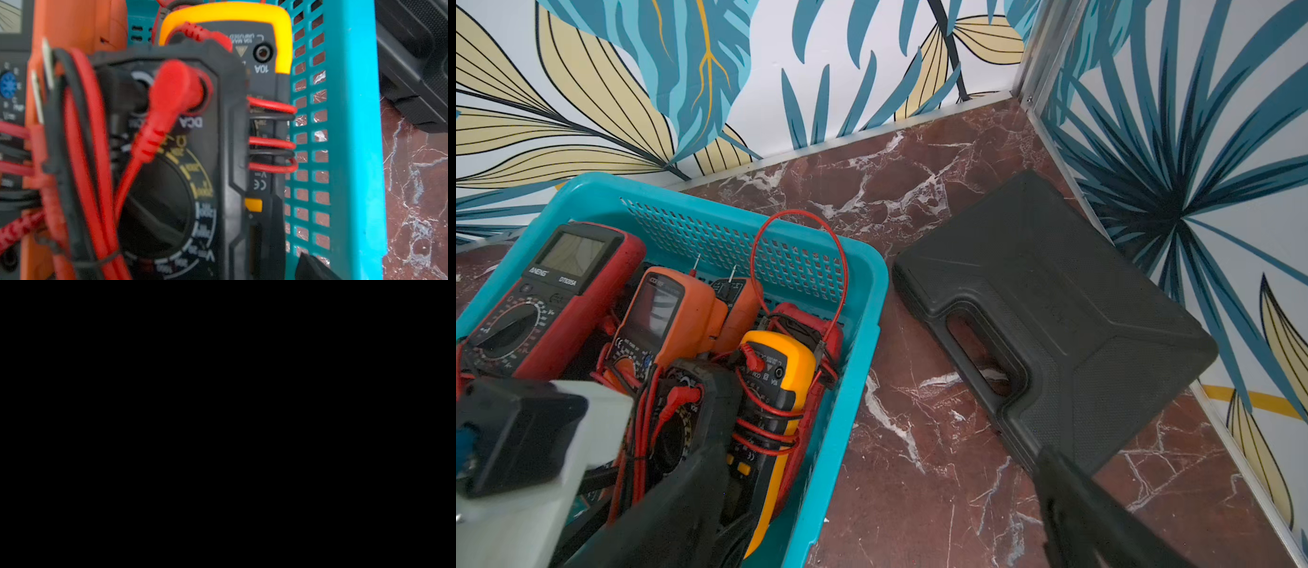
in the picture how much farther away pixel x=394, y=109 is than the basket at x=355, y=96
Use mm. Just the number. -> 144
Need the closer of the black multimeter at x=166, y=189 and pixel x=257, y=57 to the camera. -> black multimeter at x=166, y=189
depth of pixel x=420, y=279
Use mm. Just the number. -> 252
In the actual world, the basket at x=355, y=96 is how far from the black multimeter at x=166, y=189 (mm)? Just the number. -> 104
